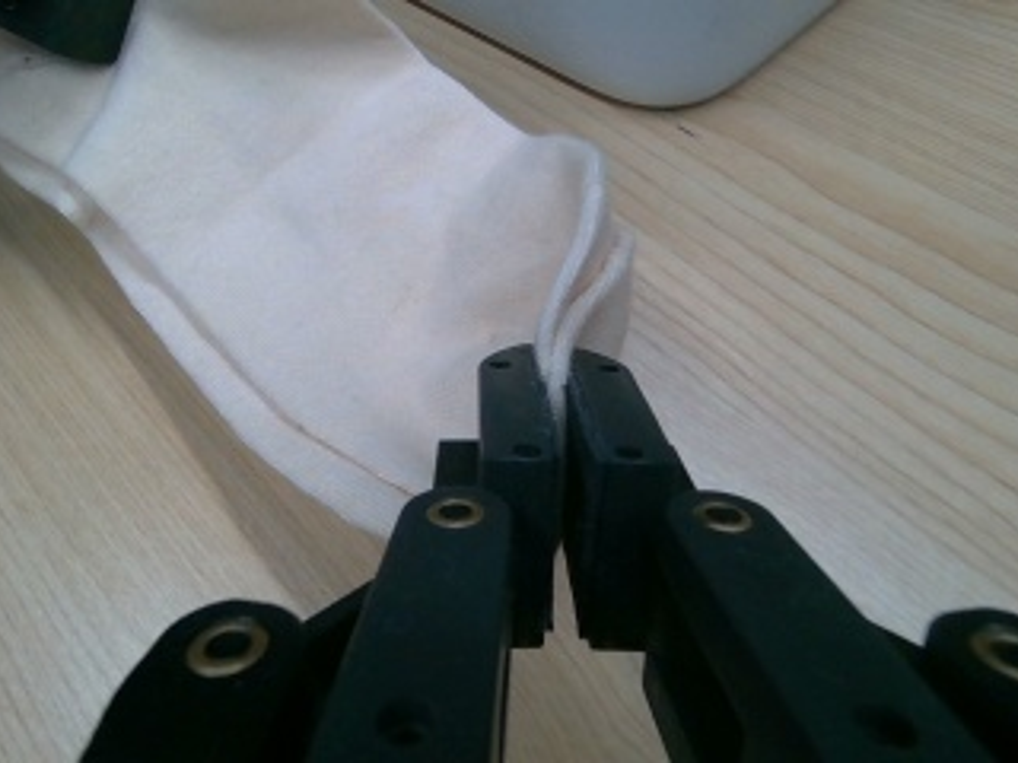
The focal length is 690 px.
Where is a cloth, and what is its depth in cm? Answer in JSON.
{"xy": [345, 236], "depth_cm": 14.5}
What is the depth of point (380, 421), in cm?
11.3
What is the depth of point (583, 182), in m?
0.12
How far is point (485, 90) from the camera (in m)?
0.20
